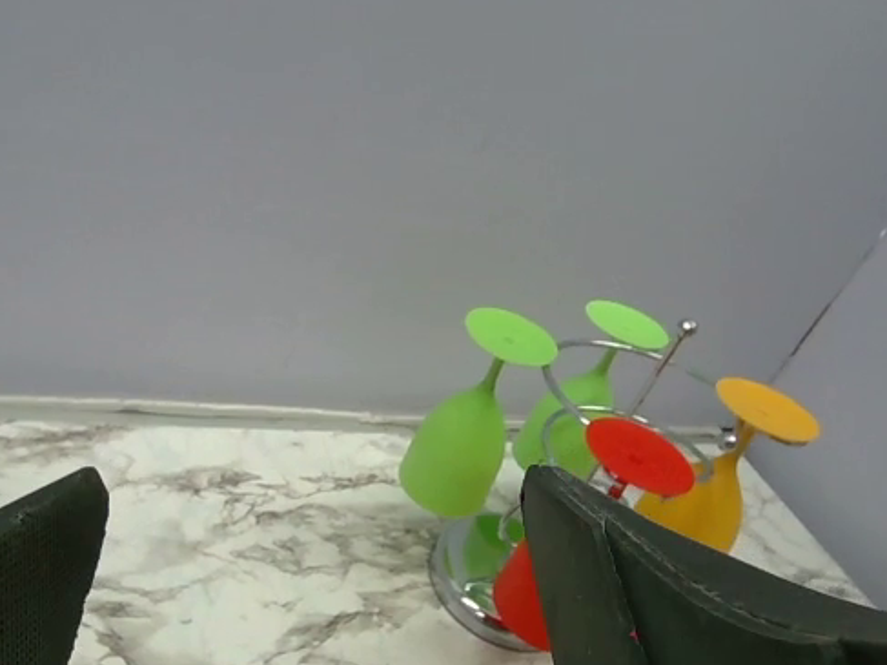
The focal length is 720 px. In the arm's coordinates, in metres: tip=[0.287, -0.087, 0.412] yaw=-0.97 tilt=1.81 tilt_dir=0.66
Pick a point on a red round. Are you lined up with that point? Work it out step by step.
Red round: pixel (631, 452)
Where the gripper would land if it went straight down: below the image
Gap right in the image ≈ 0.239 m
Gap up in the image ≈ 0.246 m
Image right, in the arm's axes = (cos(yaw), sin(yaw)) = (cos(-0.97), sin(-0.97)) = (0.565, -0.825)
Image up, in the arm's axes = (-sin(yaw), cos(yaw)) = (0.825, 0.565)
Move = gap right * image right + gap up * image up = 0.239 * (0.565, -0.825) + 0.246 * (0.825, 0.565) = (0.338, -0.058) m
New position = tip + move = (0.287, -0.087) + (0.338, -0.058) = (0.625, -0.145) m
Length of the move = sqrt(0.338^2 + (-0.058)^2) = 0.343 m
Lined up (within 0.02 m)? 0.343 >= 0.02, so no
